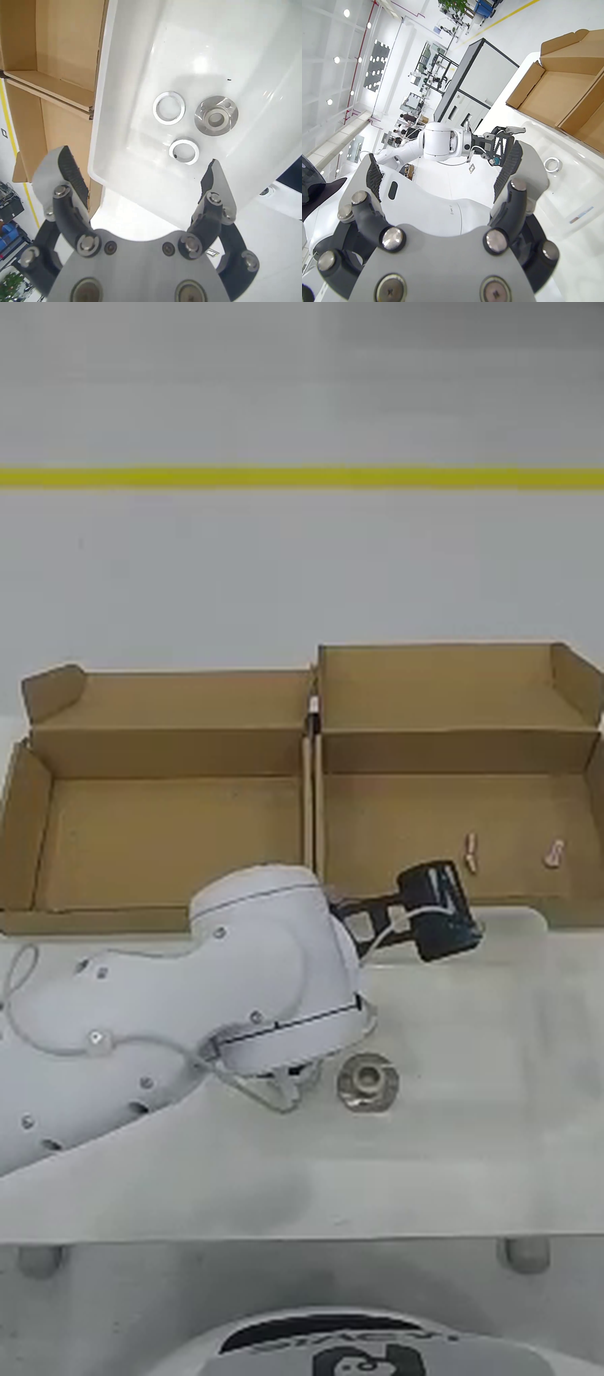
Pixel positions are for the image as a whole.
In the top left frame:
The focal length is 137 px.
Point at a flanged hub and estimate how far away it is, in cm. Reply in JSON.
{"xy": [231, 114], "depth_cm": 17.7}
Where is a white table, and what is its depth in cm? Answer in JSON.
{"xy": [217, 43], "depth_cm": 16.0}
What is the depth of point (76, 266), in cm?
5.2
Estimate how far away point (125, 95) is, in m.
0.233
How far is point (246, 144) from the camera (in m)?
0.198
